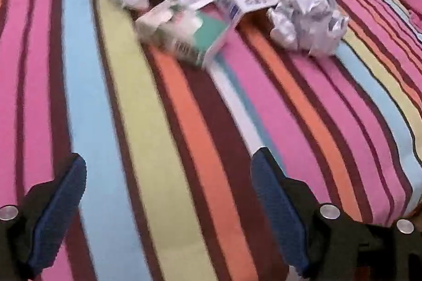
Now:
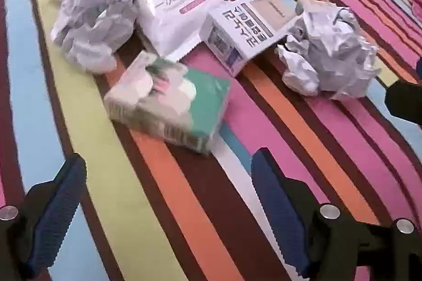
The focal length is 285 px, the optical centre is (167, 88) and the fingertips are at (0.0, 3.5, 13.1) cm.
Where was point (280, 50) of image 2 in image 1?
[270, 12]
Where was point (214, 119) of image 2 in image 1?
[211, 42]
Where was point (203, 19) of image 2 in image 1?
out of view
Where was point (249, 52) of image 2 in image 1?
[245, 8]
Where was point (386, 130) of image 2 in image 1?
[355, 90]
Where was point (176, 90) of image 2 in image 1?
[188, 20]
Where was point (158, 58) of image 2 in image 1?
[179, 3]
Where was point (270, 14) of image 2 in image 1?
out of view
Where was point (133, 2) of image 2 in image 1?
out of view
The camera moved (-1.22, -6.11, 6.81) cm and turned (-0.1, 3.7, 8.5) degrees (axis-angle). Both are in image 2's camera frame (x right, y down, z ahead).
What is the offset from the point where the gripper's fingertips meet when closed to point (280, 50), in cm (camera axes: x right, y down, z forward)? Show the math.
Match in image 1: (270, 12)
Lens distortion: too large to triangulate
Estimated depth ≈ 19.9 cm
Right of the camera ≈ 8.4 cm
Down from the camera ≈ -2.9 cm
Offset = (right, down, depth) − fingertips = (8.4, -2.9, 19.9) − (0.0, 3.5, 13.1) = (8.4, -6.4, 6.8) cm
If I closed now, would that point be between the fingertips? no
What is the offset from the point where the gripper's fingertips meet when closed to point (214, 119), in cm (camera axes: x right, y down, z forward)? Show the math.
Match in image 1: (211, 42)
Lens distortion: small
Without the rotation = (211, 42) rotated by (0.1, -3.7, -8.5) degrees = (185, 37)
Shift in y = 37 − 119 = -82 px
Pixels from centre = 37 − 88 = -51 px
Depth = (focal length × move down − pixels from centre × move ahead) / shift = (285 × (-6.11) − (-51) × 6.81) / (-82) = (-1741.35 − (-347.31)) / (-82) = -1394.04 / (-82) = 17.0 cm
Right of the camera = (x − centre x) × depth / focal length = (214 − 167) × 17.0 / 285 = 2.8 cm
Down from the camera = (y − centre y) × depth / focal length = (119 − 88) × 17.0 / 285 = 1.8 cm
Offset = (right, down, depth) − fingertips = (2.8, 1.8, 17.0) − (0.0, 3.5, 13.1) = (2.8, -1.7, 3.9) cm
If I closed now, would that point be between the fingertips? no
